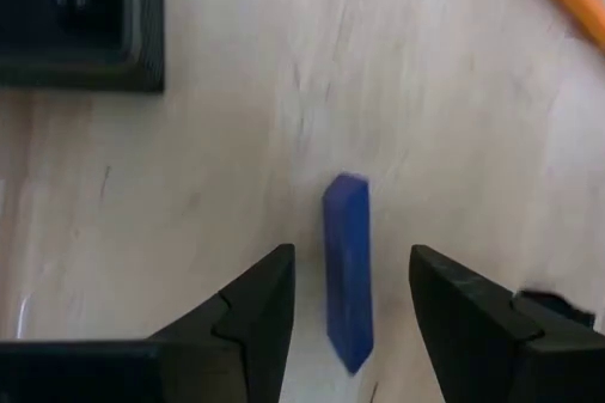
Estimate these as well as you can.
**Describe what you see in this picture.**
A narrow blue block lies on a pale, scuffed wooden-looking surface between two black gripper fingers, with part of a dark object at the top left and a bit of something orange at the top right.

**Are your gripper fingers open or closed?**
Your gripper fingers are open.

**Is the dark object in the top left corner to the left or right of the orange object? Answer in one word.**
Left

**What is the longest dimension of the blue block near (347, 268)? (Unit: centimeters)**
5.5 cm

